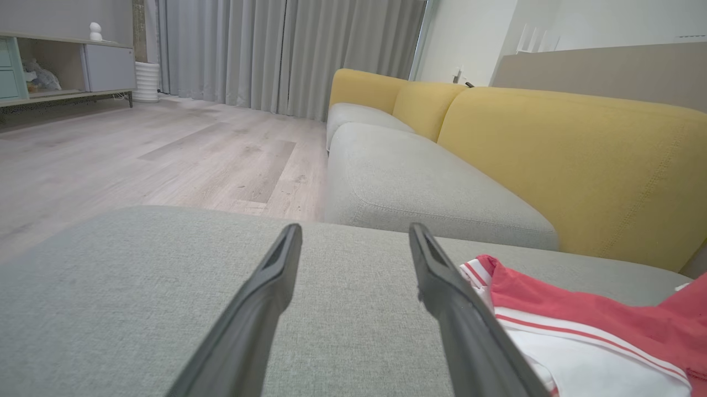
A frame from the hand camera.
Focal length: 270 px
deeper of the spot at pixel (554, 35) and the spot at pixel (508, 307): spot at pixel (554, 35)
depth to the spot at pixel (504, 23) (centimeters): 159
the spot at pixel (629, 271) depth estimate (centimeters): 43
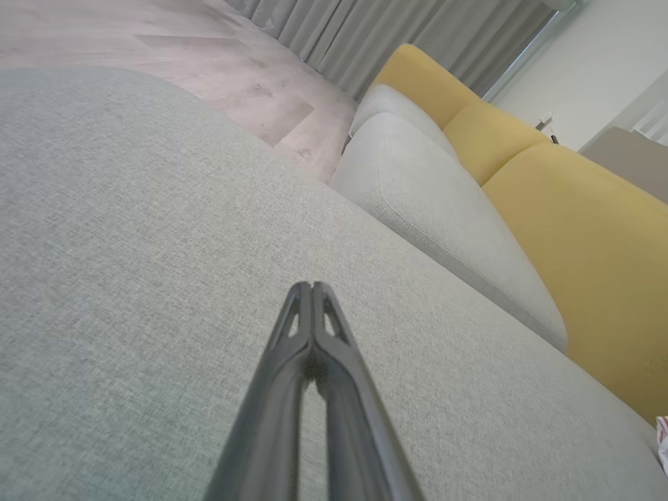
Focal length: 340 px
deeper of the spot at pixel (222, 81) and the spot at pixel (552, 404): spot at pixel (222, 81)
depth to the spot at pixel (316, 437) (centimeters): 16
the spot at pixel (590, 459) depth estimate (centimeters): 29
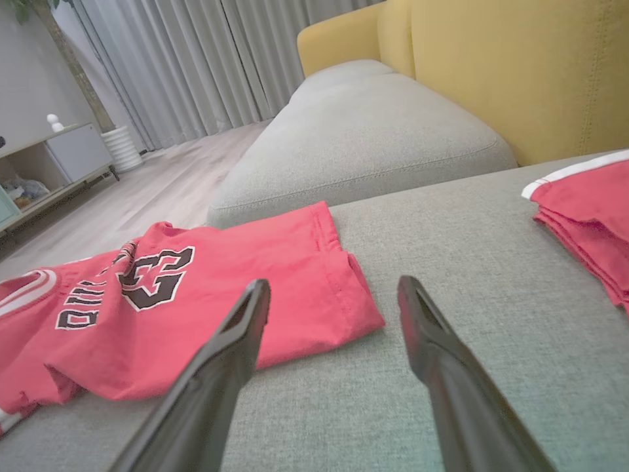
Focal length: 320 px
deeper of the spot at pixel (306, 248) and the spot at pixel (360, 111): spot at pixel (360, 111)
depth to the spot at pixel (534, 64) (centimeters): 48
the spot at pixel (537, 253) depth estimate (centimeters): 19
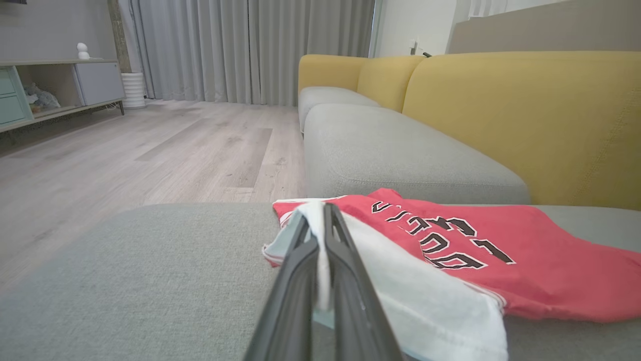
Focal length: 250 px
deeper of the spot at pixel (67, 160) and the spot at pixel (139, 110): spot at pixel (139, 110)
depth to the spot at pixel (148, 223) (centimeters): 31
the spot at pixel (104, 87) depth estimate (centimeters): 200
